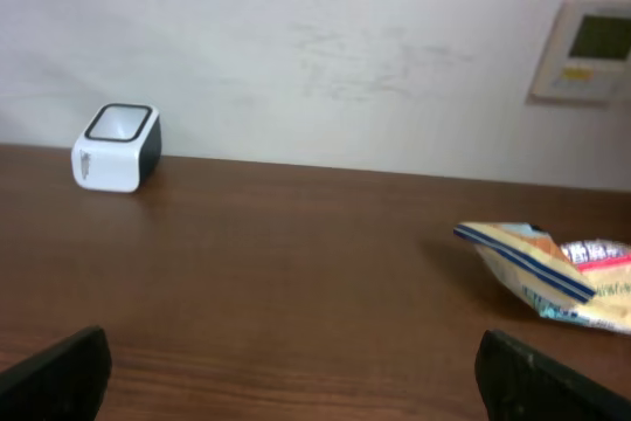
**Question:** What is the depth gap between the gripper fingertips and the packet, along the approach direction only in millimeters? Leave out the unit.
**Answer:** 167

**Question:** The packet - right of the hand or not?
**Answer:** Yep.

